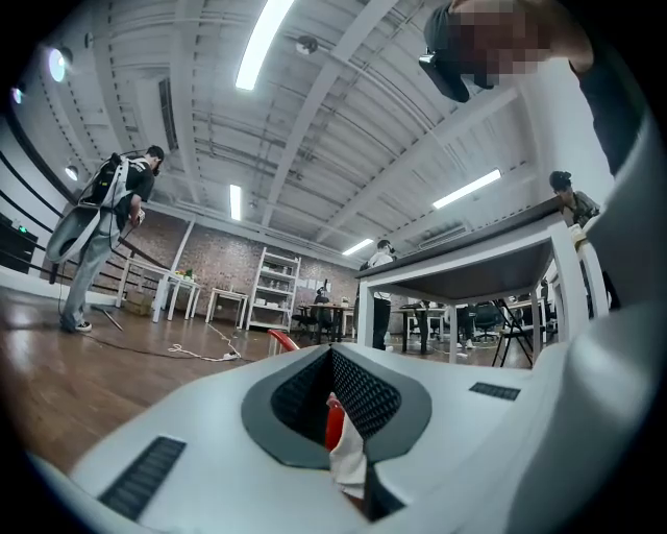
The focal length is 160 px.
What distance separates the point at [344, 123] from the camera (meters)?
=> Approx. 1.818 m
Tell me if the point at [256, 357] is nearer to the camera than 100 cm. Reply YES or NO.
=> NO
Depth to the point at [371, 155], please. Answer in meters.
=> Approx. 2.293 m
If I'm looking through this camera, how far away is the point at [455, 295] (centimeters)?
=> Approx. 102.3 cm
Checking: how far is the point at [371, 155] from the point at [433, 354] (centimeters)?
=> Approx. 361.8 cm
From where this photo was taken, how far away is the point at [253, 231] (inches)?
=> Approx. 168.8 in
